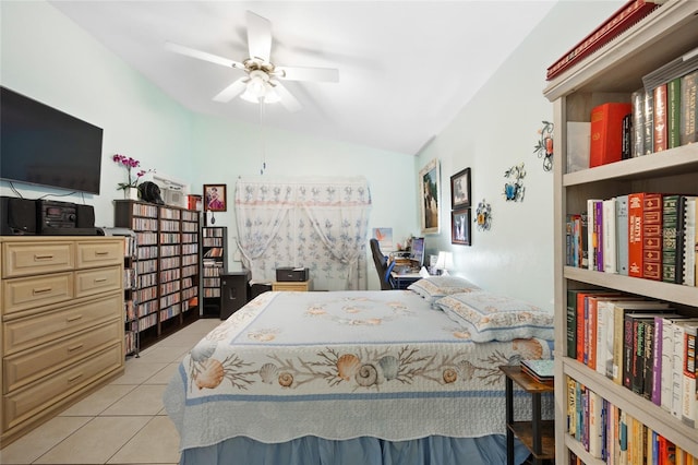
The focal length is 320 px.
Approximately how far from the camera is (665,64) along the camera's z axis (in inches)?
32.8

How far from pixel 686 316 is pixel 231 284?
14.8 feet

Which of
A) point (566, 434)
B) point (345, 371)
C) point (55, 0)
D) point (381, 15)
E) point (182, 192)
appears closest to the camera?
point (566, 434)

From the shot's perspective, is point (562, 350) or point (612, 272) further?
point (562, 350)

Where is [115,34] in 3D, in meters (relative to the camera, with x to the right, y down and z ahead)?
(-2.16, -1.82, 2.91)

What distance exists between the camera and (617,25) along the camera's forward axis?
86cm

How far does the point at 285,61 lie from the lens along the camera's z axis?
2.90 meters

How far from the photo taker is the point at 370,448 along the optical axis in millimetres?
1487

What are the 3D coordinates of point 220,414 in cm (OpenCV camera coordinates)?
(-59, 84, 145)

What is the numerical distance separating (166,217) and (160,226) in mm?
162

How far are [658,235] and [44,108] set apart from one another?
363 cm

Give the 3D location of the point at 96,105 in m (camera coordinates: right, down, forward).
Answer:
(-2.41, -1.21, 3.02)

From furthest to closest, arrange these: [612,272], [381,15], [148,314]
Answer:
[148,314], [381,15], [612,272]

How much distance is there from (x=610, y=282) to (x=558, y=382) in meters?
0.46

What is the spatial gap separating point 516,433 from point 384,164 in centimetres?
409

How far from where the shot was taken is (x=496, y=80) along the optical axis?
7.93ft

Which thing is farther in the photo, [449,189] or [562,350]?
[449,189]

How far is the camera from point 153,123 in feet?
12.7

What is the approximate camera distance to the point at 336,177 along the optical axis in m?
4.91

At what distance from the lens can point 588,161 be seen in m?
1.09

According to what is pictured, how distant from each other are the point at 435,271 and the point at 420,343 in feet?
7.24

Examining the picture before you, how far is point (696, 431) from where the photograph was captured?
70cm
